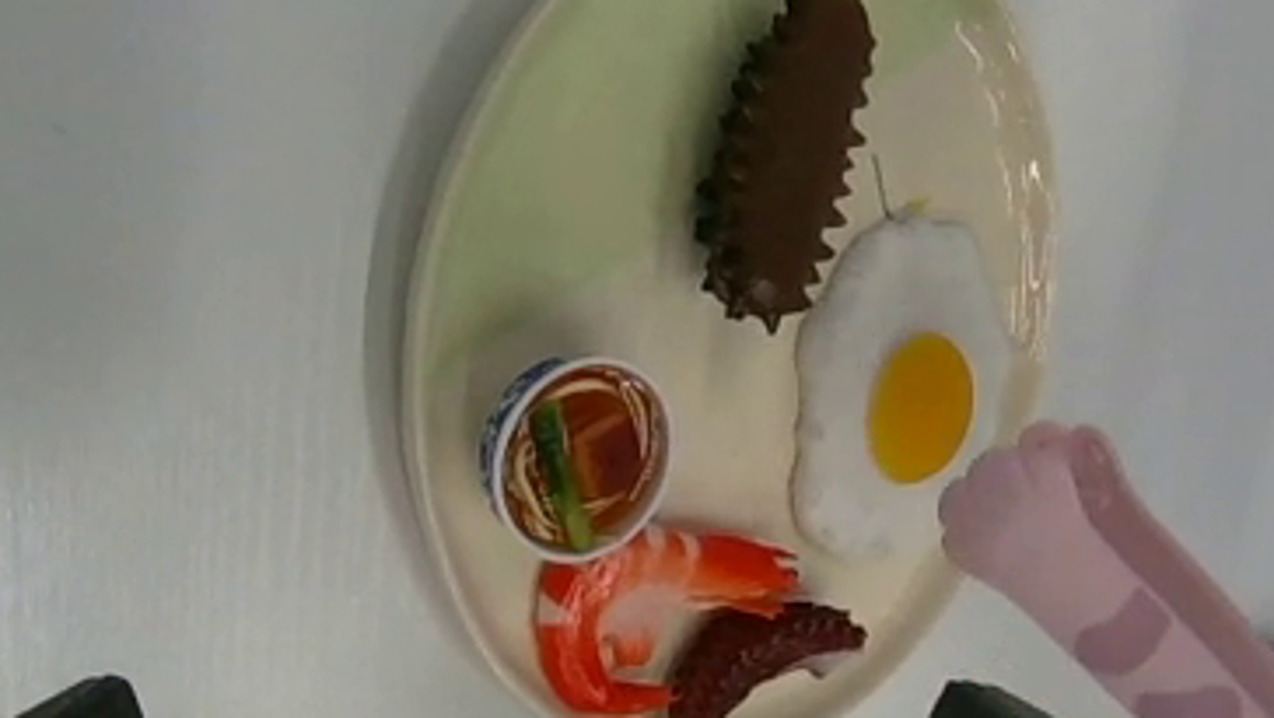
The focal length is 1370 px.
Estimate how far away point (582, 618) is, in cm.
30.0
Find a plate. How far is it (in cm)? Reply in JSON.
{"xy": [561, 250], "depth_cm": 28.2}
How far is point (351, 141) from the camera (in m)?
0.25
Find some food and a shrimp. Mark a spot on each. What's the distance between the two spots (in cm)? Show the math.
Food: at (778, 180), depth ≈ 28.5 cm
Shrimp: at (600, 614), depth ≈ 30.1 cm
Difference in the image plane ≈ 9.9 cm
Depth difference = 30.1 − 28.5 = 1.6 cm
Total distance = √(difference in the image plane² + depth difference²) = √(9.9² + 1.6²) = 10.0 cm
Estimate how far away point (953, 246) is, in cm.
35.3
